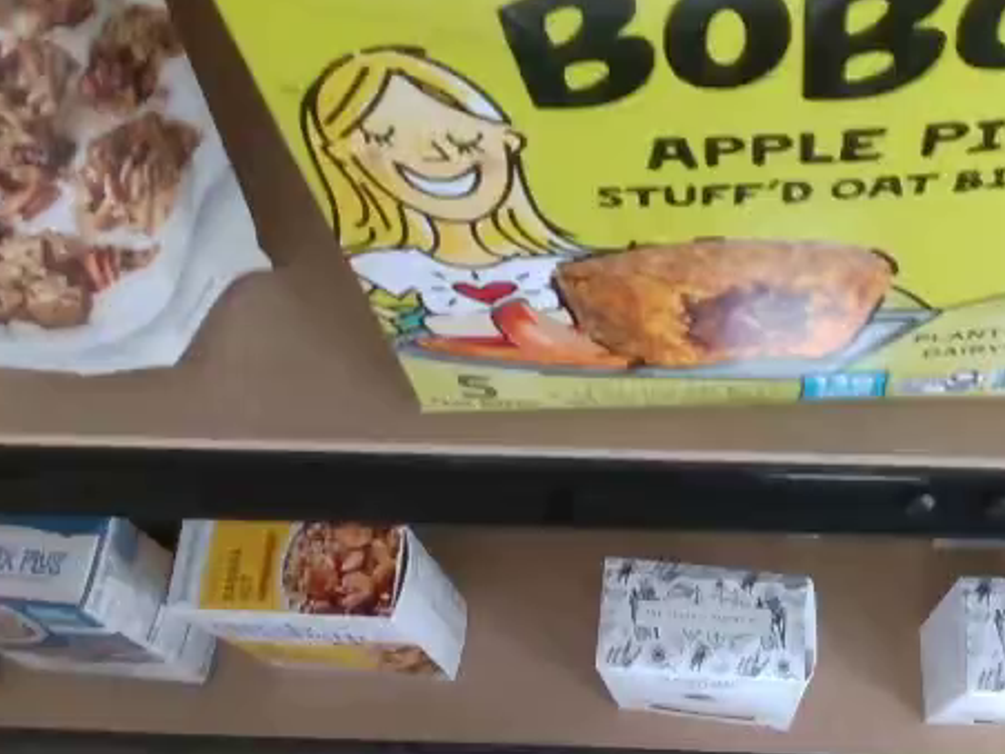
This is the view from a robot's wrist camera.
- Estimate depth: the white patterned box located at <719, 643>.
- 0.766m.
